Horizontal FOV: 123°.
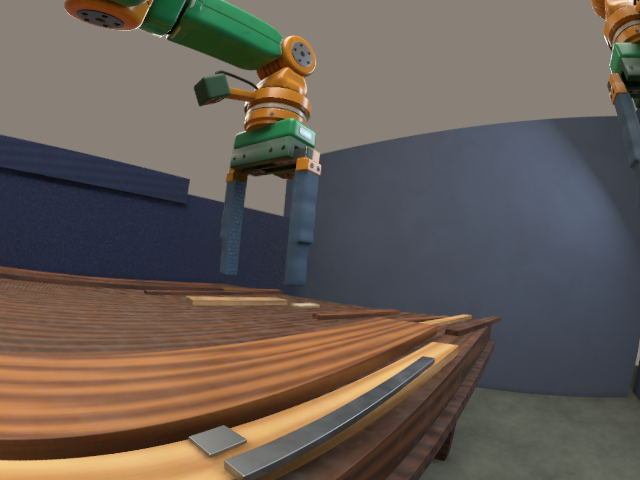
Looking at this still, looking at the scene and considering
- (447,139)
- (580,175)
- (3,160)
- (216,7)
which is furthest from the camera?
(447,139)

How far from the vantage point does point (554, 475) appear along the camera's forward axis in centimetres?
80.3

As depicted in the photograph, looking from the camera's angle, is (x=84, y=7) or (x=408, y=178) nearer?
(x=84, y=7)

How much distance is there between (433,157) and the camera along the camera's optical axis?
8.819 ft

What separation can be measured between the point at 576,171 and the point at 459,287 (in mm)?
1488

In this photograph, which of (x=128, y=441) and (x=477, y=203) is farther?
(x=477, y=203)

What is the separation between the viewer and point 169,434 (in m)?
0.256

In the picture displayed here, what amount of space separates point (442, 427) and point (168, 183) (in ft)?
8.011

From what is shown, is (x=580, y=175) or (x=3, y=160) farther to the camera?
(x=580, y=175)

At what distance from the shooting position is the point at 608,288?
1555 mm

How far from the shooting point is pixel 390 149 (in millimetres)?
3001

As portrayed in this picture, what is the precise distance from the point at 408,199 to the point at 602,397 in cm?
264.2

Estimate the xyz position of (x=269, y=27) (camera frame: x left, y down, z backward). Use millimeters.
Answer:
(51, -216, -247)

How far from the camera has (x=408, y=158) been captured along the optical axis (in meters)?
2.859

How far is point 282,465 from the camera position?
0.731 feet

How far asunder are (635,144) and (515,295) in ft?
8.037

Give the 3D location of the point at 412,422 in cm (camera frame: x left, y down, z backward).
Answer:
(-14.9, 29.5, -40.3)

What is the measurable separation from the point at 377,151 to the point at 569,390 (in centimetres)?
301.5

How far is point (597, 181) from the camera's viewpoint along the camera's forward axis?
5.502 feet

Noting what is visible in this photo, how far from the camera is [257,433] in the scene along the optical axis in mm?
281

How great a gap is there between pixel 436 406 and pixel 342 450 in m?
0.318

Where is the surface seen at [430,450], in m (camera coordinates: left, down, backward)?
(-0.198, 0.377, -0.416)

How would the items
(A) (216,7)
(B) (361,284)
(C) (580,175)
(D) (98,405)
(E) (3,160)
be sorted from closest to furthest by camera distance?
(A) (216,7) < (D) (98,405) < (E) (3,160) < (C) (580,175) < (B) (361,284)
